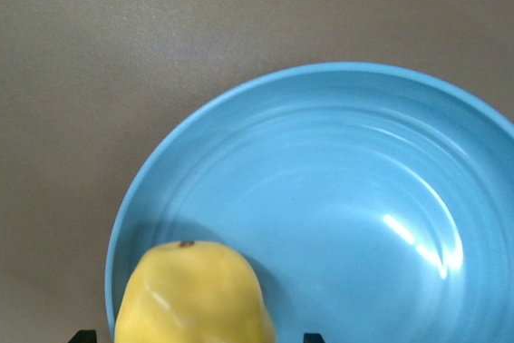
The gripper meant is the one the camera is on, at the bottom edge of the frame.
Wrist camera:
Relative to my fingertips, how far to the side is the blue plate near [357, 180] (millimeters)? right 72 mm
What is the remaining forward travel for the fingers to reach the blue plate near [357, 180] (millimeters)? approximately 6 mm
